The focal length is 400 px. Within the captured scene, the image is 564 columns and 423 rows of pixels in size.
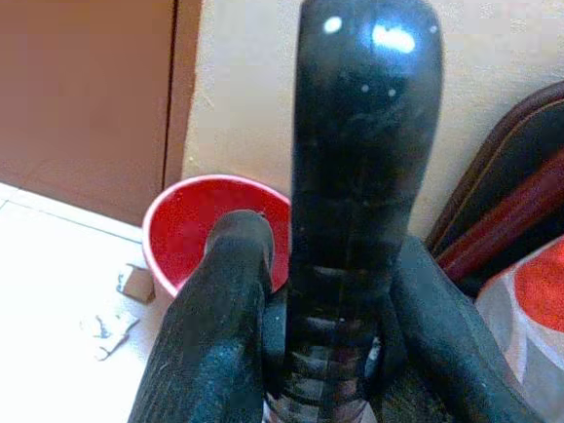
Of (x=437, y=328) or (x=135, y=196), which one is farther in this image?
(x=135, y=196)

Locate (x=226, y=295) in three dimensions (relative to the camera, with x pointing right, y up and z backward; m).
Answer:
(-0.009, -0.013, -0.063)

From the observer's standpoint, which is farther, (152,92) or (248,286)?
(152,92)

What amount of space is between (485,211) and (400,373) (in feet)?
1.856

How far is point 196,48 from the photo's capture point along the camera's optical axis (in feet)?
1.776

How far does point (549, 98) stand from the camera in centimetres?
44.8

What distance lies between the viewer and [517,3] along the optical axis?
0.425 m

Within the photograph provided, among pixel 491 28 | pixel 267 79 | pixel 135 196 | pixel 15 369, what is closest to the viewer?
pixel 491 28

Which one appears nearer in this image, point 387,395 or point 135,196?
point 387,395

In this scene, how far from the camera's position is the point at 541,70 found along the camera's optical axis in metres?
0.471

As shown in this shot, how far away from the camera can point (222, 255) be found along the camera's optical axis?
72 mm

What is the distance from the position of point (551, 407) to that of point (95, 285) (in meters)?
0.760

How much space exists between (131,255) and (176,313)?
86.1cm

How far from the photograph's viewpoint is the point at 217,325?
0.059 metres

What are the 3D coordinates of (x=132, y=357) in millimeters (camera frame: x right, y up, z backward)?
(-276, -269, -733)

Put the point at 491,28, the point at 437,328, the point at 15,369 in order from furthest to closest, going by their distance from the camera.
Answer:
the point at 15,369
the point at 491,28
the point at 437,328

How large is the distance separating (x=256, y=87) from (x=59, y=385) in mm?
600

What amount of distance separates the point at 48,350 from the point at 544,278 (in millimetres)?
777

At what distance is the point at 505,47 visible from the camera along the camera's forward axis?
0.460 meters

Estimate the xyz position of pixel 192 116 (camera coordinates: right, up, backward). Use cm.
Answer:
(-14.5, 15.4, -63.2)

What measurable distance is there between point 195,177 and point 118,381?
388 millimetres

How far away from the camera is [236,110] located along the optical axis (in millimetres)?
603

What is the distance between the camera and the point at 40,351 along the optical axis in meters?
0.701
